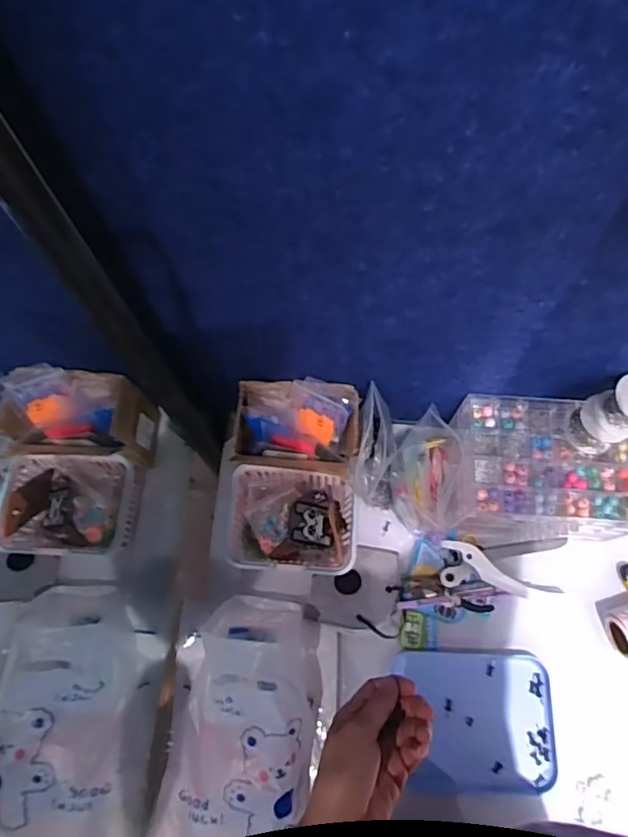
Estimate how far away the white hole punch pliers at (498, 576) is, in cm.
72.2
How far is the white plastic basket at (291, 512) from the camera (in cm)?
71.4
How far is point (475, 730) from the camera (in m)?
0.669
